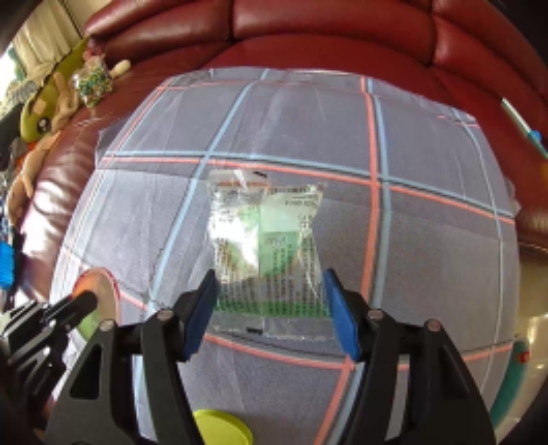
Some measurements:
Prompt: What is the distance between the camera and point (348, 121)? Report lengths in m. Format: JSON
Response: {"value_m": 0.202}

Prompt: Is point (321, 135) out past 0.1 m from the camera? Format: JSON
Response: {"value": true}

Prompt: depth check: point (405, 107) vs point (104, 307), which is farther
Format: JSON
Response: {"value": "point (405, 107)"}

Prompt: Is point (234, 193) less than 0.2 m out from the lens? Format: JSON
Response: {"value": true}

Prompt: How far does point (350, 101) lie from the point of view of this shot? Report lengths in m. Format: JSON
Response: {"value_m": 0.217}

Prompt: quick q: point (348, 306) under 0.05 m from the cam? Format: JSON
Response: {"value": false}

